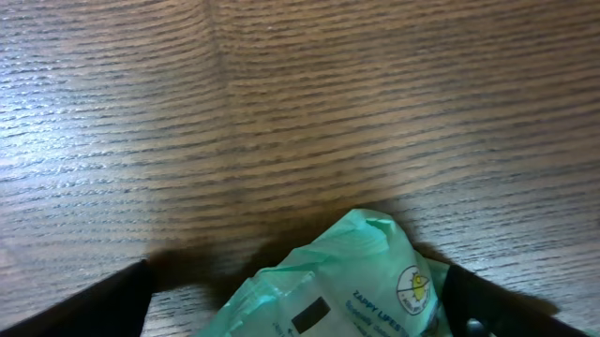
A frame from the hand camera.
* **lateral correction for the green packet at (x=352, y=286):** right
